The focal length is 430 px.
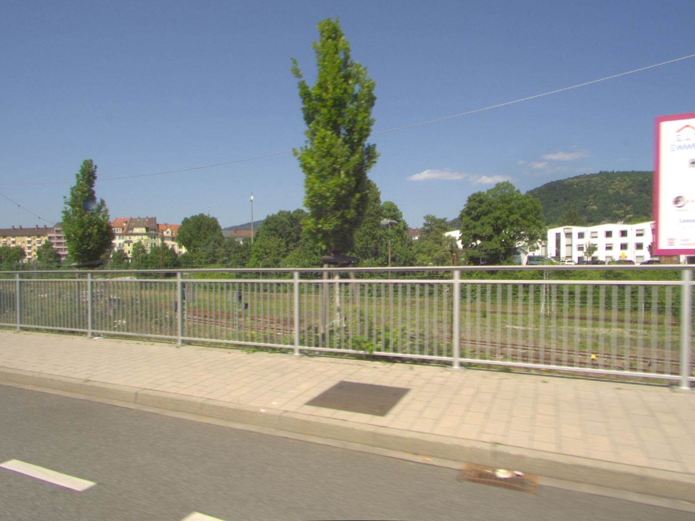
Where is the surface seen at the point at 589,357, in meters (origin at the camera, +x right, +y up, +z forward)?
(21.35, -8.22, 37.10)

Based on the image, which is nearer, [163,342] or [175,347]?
[175,347]

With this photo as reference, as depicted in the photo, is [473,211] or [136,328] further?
[473,211]

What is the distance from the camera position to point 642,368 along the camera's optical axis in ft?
109

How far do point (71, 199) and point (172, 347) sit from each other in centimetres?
576

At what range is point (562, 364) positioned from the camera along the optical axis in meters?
35.1

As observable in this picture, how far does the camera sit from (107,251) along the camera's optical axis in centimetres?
1116

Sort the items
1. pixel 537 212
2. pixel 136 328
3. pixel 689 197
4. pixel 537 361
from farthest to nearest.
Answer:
1. pixel 537 212
2. pixel 537 361
3. pixel 136 328
4. pixel 689 197

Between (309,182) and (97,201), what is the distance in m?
7.02

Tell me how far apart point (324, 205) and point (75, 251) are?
730 cm

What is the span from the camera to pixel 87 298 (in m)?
8.80

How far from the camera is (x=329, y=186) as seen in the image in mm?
7142

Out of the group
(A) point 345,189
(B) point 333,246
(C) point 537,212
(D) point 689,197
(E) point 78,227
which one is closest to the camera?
(D) point 689,197

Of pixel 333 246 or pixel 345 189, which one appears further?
pixel 333 246

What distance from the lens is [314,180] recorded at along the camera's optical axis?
7.25m

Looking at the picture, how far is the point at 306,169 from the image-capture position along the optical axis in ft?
24.8

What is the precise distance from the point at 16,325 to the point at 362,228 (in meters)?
9.62

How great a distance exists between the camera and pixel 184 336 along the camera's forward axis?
7.83 m

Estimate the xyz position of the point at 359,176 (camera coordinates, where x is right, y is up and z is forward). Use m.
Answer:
(0.22, 1.46, 7.74)

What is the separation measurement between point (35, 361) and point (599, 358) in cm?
4111

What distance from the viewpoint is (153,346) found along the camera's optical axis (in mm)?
7526

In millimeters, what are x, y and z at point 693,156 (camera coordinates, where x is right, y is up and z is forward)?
(3810, 1099, 4643)

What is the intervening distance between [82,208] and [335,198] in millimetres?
7164
